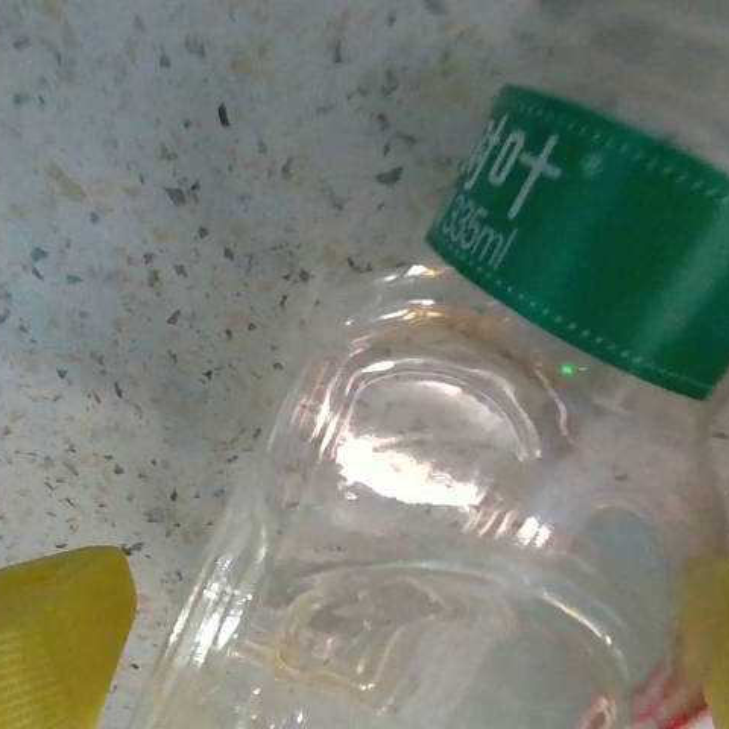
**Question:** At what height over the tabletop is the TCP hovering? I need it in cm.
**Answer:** 2.6cm

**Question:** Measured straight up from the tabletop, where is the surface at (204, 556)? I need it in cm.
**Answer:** 0.0cm

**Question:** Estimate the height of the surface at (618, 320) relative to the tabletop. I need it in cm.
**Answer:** 4.7cm

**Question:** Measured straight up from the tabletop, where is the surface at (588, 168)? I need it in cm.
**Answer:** 4.4cm

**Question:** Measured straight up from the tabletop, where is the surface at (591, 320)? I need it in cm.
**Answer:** 4.7cm

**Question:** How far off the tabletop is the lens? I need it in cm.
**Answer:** 10.0cm

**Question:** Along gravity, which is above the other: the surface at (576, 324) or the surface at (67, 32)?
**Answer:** the surface at (576, 324)

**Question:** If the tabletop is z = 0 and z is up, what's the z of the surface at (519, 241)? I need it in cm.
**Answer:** 4.3cm

